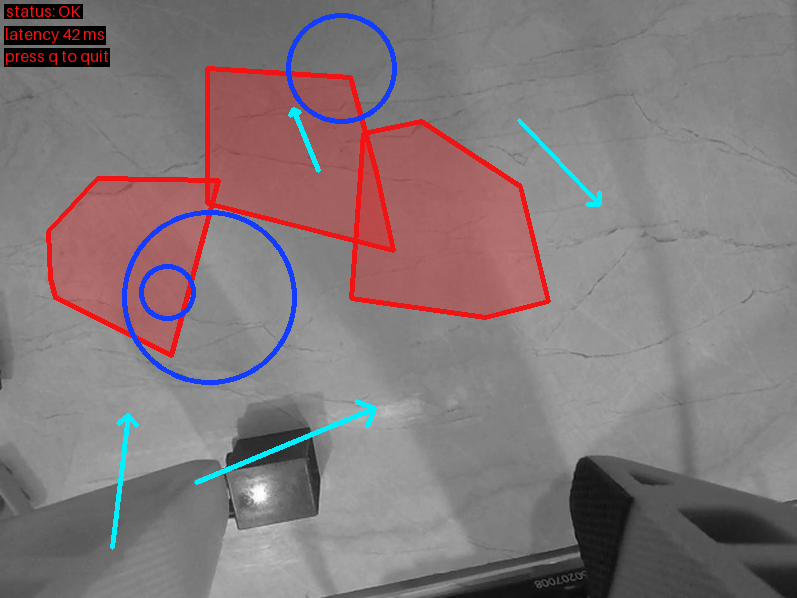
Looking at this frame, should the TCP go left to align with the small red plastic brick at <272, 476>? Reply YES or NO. YES
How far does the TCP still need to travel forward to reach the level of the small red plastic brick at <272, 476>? 0.099 m
